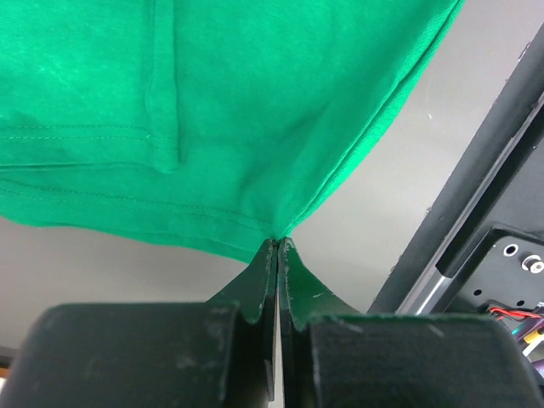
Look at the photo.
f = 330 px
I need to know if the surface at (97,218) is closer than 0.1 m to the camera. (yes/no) no
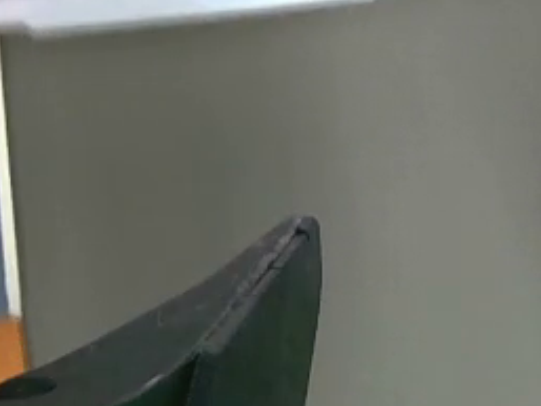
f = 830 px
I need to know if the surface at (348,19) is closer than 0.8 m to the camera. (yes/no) yes
